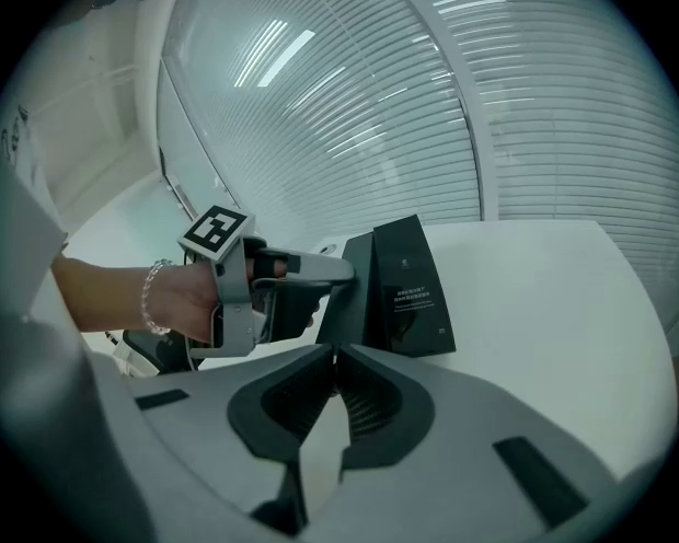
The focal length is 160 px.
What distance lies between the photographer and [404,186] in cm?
37.3

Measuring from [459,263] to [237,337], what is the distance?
1.110 feet

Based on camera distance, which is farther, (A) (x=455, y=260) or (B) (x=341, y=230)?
(B) (x=341, y=230)

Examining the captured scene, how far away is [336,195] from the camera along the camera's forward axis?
0.494m

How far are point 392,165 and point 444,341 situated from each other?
1.285 ft

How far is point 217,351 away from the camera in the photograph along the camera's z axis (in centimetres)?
12.1

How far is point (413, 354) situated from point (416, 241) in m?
0.136

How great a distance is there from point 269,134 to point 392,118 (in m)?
0.404

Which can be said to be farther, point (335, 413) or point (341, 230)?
point (341, 230)

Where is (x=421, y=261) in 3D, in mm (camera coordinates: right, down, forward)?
(98, -12, 186)

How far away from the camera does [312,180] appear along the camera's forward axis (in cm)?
49.5

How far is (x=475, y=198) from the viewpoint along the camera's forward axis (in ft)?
0.967

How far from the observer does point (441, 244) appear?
1.006 ft

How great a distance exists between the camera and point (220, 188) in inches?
31.37

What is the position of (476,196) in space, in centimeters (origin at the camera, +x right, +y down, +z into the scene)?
(31.3, -16.9, 29.0)

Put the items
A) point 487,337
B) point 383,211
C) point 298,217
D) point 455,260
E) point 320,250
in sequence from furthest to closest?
1. point 298,217
2. point 320,250
3. point 383,211
4. point 455,260
5. point 487,337

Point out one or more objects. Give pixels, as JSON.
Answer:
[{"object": "beaded bracelet", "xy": [145, 299]}]

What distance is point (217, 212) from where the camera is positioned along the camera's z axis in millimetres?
149
